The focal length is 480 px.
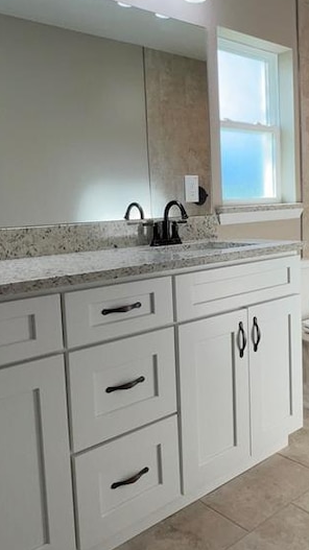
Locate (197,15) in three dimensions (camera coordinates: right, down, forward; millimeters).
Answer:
(204, -1210, 2134)

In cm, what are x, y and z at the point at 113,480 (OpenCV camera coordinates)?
(-12, 61, 151)

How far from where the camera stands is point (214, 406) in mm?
1758

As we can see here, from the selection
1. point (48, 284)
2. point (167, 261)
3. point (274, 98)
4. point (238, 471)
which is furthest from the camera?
point (274, 98)

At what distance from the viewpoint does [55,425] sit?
4.47 ft

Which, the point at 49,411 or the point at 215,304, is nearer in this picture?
the point at 49,411

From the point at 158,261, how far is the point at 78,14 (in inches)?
41.8

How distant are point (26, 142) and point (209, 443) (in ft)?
4.18

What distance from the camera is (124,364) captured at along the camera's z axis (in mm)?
1490

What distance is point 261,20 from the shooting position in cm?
237

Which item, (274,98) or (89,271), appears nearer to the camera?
(89,271)

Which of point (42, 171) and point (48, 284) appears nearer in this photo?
point (48, 284)

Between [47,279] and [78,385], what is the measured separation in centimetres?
33

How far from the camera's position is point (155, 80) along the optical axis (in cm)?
208

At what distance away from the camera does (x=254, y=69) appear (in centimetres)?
257

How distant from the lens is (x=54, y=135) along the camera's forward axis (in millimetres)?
1828

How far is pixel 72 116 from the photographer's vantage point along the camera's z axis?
6.12ft

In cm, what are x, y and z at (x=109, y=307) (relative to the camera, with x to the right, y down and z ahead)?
(-13, 9, 143)

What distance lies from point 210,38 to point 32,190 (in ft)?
3.79

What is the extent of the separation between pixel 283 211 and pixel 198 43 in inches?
38.6

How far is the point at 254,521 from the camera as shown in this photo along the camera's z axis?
1.69 metres

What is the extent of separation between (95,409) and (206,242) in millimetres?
1022

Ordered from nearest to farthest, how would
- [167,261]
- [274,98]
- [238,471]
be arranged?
1. [167,261]
2. [238,471]
3. [274,98]
